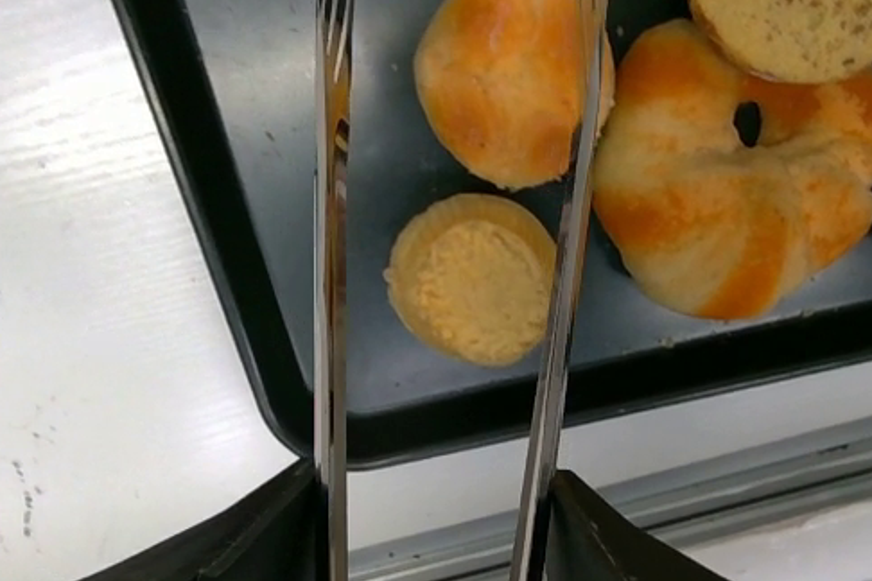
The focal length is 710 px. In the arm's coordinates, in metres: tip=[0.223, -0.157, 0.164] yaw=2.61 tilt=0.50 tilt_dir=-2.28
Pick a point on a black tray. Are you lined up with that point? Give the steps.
Black tray: pixel (219, 31)
Going straight down, the gripper lands at: (417, 320)
Gap right in the image ≈ -0.067 m
Gap up in the image ≈ 0.098 m
Image right, in the arm's axes = (cos(yaw), sin(yaw)) = (cos(2.61), sin(2.61)) = (-0.862, 0.507)
Image up, in the arm's axes = (-sin(yaw), cos(yaw)) = (-0.507, -0.862)
Move = gap right × image right + gap up × image up = -0.067 × (-0.862, 0.507) + 0.098 × (-0.507, -0.862) = (0.008, -0.118) m
Goal = tip + move = (0.223, -0.157) + (0.008, -0.118) = (0.231, -0.275) m
Length of the move = √(0.008² + (-0.118)²) = 0.118 m
Lined up (within 0.02 m)? 0.118 ≥ 0.02, so no
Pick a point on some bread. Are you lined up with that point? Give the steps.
Bread: pixel (793, 22)
Going straight down, the gripper lands at: (417, 320)
Gap right in the image ≈ 0.120 m
Gap up in the image ≈ 0.098 m
Image right, in the arm's axes = (cos(yaw), sin(yaw)) = (cos(2.61), sin(2.61)) = (-0.862, 0.507)
Image up, in the arm's axes = (-sin(yaw), cos(yaw)) = (-0.507, -0.862)
Move = gap right × image right + gap up × image up = 0.120 × (-0.862, 0.507) + 0.098 × (-0.507, -0.862) = (-0.153, -0.024) m
Goal = tip + move = (0.223, -0.157) + (-0.153, -0.024) = (0.070, -0.181) m
Length of the move = √((-0.153)² + (-0.024)²) = 0.155 m
Lined up (within 0.02 m)? 0.155 ≥ 0.02, so no
